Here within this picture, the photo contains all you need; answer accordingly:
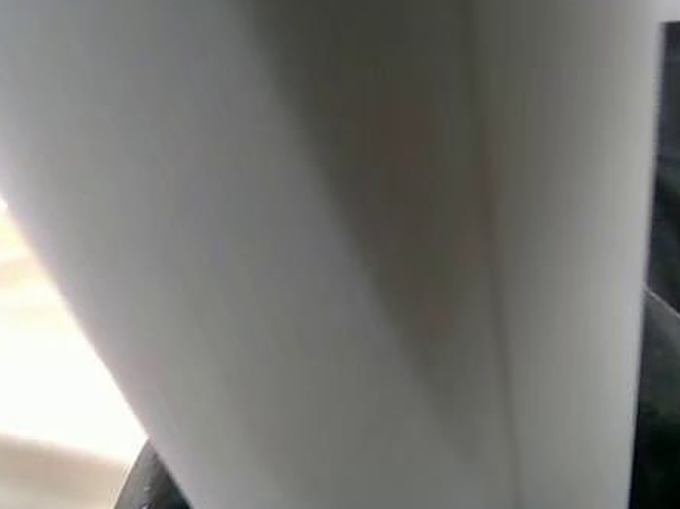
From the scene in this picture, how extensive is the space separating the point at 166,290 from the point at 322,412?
0.017m

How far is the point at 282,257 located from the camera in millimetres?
48

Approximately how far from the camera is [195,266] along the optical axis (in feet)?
0.162

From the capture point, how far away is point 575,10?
43mm

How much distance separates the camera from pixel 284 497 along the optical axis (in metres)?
0.062

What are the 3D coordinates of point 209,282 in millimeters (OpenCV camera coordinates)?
(-10, 2, 50)

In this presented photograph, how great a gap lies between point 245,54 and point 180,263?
1.7cm

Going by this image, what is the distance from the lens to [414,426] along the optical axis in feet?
0.184

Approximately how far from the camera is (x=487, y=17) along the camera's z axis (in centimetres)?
4.1

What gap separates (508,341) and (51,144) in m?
0.039

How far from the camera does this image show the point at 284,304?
5.0 cm

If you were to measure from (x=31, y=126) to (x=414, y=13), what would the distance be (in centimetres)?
2.9

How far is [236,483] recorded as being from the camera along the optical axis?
0.062 m

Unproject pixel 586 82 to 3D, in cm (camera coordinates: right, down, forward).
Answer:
(1.9, -1.3, 4.6)

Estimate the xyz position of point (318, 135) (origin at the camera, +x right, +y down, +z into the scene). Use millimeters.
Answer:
(-1, -8, 44)

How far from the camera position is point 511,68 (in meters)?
0.043
